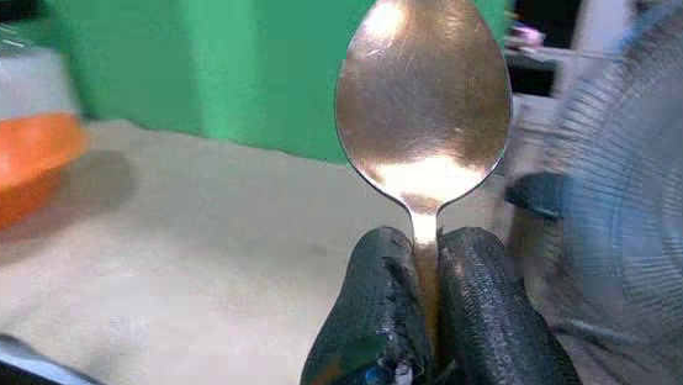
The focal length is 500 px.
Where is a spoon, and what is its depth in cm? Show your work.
Position in the image: (423, 86)
Endpoints: (339, 135), (481, 181)
Size in the image = sqrt((481 - 339)**2 + (181 - 135)**2) = 149 px
Real size ~ 3.6 cm
Distance = focal length * real size / size in the image = 500 * 3.6 / 149 = 12.1 cm
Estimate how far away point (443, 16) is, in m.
0.119
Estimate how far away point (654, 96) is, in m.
0.430
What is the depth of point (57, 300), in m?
0.352
